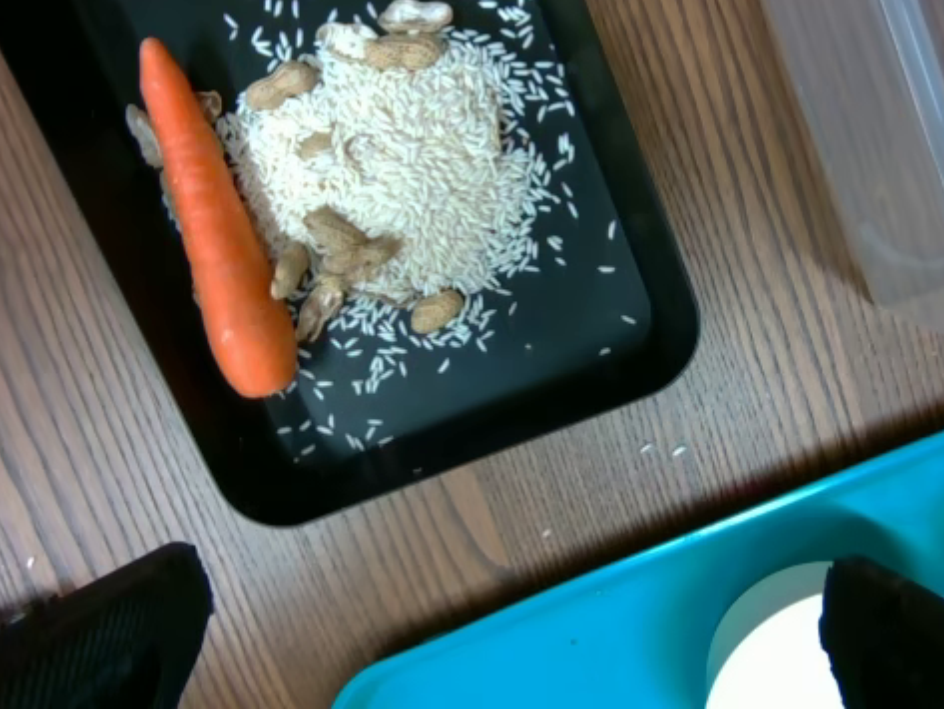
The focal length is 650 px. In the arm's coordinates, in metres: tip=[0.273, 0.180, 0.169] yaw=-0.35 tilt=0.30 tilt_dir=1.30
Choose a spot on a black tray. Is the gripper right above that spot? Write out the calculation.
Black tray: at (525, 388)
Spot straight below the gripper: (524, 369)
Gap right in the image ≈ 0.001 m
Gap up in the image ≈ -0.008 m
Image right, in the arm's axes = (cos(yaw), sin(yaw)) = (cos(-0.35), sin(-0.35)) = (0.939, -0.343)
Image up, in the arm's axes = (-sin(yaw), cos(yaw)) = (0.343, 0.939)
Move = gap right · image right + gap up · image up = 0.001 · (0.939, -0.343) + (-0.008) · (0.343, 0.939) = (-0.002, -0.008) m
Target = tip + move = (0.273, 0.180) + (-0.002, -0.008) = (0.271, 0.172) m
Distance to move = √((-0.002)² + (-0.008)²) = 0.008 m
Lined up (within 0.02 m)? 0.008 < 0.02, so yes
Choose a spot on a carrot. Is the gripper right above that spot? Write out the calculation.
Carrot: at (246, 318)
Spot straight below the gripper: (524, 369)
Gap right in the image ≈ -0.103 m
Gap up in the image ≈ 0.022 m
Image right, in the arm's axes = (cos(yaw), sin(yaw)) = (cos(-0.35), sin(-0.35)) = (0.939, -0.343)
Image up, in the arm's axes = (-sin(yaw), cos(yaw)) = (0.343, 0.939)
Move = gap right · image right + gap up · image up = -0.103 · (0.939, -0.343) + 0.022 · (0.343, 0.939) = (-0.089, 0.056) m
Target = tip + move = (0.273, 0.180) + (-0.089, 0.056) = (0.184, 0.236) m
Distance to move = √((-0.089)² + 0.056²) = 0.105 m
Lined up (within 0.02 m)? 0.105 ≥ 0.02, so no
